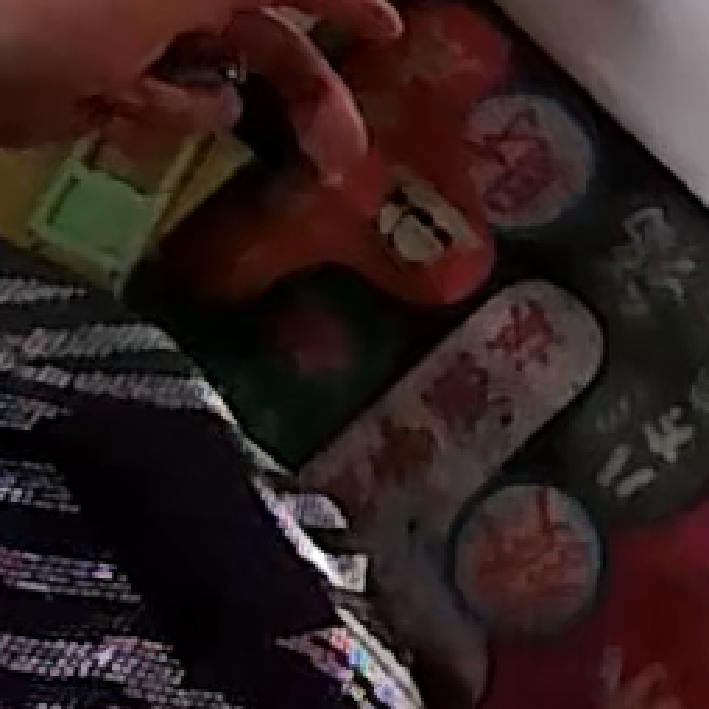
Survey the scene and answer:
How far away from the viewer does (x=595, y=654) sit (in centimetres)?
145.1

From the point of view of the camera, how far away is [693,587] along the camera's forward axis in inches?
56.82

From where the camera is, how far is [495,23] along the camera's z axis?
161.2 centimetres

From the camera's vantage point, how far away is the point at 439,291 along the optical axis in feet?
5.231

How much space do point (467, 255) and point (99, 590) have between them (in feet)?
4.127

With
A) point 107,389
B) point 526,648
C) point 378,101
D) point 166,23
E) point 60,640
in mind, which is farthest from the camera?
point 378,101

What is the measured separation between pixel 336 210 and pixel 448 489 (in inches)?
13.41

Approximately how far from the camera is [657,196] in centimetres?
155.3

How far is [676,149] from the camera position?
1557 millimetres

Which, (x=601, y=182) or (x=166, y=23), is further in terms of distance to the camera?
(x=601, y=182)

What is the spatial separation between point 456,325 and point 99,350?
1187 mm

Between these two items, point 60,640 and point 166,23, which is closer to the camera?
point 60,640

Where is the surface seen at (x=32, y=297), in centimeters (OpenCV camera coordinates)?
(-8.0, -1.4, 40.4)

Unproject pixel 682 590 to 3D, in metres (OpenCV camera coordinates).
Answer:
(0.303, 0.218, 1.446)

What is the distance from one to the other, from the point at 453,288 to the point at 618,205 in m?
0.185

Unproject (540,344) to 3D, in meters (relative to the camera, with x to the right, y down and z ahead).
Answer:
(0.179, -0.009, 1.515)

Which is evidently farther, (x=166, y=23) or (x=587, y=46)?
(x=587, y=46)

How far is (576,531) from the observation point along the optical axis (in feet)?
4.852

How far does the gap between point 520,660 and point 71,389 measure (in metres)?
1.130

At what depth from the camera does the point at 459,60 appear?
1611 mm

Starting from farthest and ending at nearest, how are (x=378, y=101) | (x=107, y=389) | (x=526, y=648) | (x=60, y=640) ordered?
(x=378, y=101) > (x=526, y=648) > (x=107, y=389) > (x=60, y=640)

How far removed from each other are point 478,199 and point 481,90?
0.118 metres

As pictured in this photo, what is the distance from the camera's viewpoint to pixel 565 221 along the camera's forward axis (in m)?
1.558
